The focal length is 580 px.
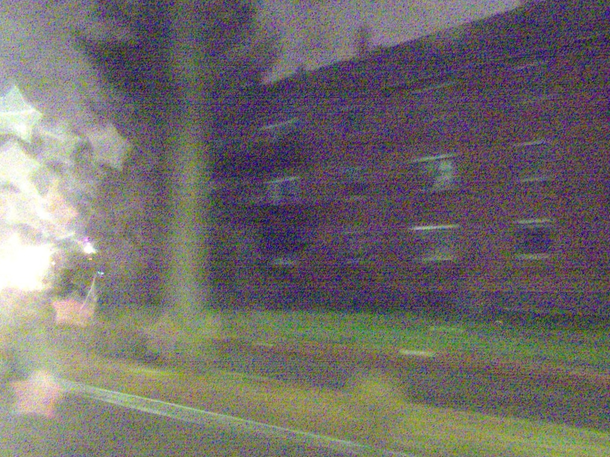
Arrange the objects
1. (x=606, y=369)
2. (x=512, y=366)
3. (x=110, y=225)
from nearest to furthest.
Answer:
(x=606, y=369) → (x=512, y=366) → (x=110, y=225)

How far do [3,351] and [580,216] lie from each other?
18006 mm

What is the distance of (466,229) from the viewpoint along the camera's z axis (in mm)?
22557

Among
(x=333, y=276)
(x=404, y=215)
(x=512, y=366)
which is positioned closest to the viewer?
(x=512, y=366)

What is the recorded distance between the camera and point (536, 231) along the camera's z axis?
24896mm

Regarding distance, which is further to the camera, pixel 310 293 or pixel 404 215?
pixel 310 293

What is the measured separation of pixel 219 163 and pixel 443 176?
1171 centimetres

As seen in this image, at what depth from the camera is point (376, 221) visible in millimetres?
25062

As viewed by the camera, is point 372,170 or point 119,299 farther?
point 372,170

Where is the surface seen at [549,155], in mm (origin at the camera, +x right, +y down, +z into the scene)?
(8598, -2475, 20912)

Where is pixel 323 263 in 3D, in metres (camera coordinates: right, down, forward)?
(0.83, 1.58, 26.77)

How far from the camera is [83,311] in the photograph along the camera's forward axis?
56.0ft

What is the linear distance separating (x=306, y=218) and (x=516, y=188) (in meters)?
9.77

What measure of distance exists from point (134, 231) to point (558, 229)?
1732 centimetres

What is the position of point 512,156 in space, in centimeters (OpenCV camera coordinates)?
(756, -253, 2166)

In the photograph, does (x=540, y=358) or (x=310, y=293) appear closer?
(x=540, y=358)

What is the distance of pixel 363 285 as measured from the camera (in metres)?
25.3

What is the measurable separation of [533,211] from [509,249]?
1.55 m

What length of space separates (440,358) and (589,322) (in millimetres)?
8854

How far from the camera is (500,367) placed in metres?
8.30

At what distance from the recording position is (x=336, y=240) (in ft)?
86.3

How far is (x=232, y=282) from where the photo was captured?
22740 millimetres

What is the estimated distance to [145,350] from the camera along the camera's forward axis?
11.6 metres
